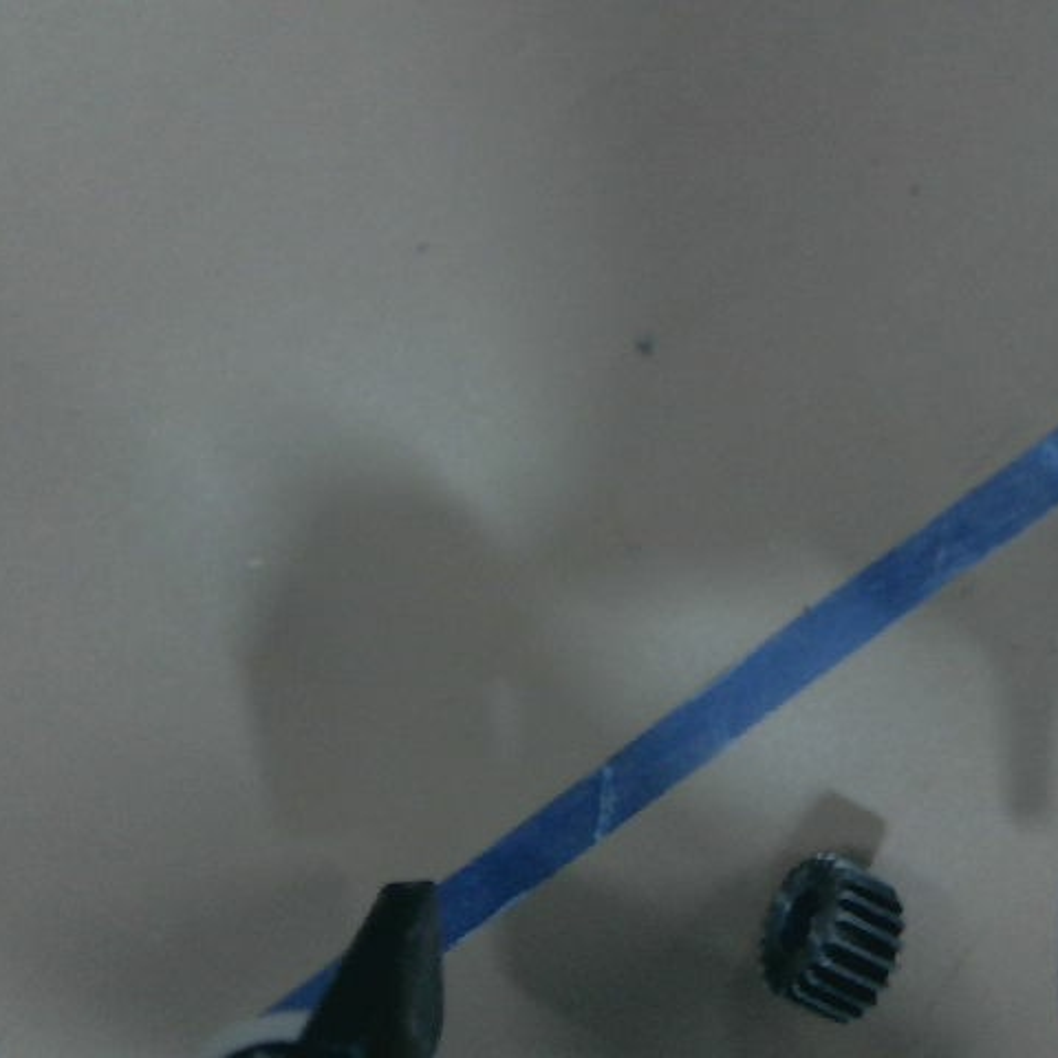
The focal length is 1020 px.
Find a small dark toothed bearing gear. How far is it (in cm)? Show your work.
Location: (832, 931)
Edges: (799, 1002), (864, 872)
Size in pixels = sqrt((864 - 799)^2 + (1002 - 872)^2) = 145 px
True size: about 2.2 cm
Depth = focal length * true size / size in pixels = 1020 * 2.2 / 145 = 15.5 cm
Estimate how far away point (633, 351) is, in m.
0.138
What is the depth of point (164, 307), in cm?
13.1
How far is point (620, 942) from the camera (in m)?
0.163
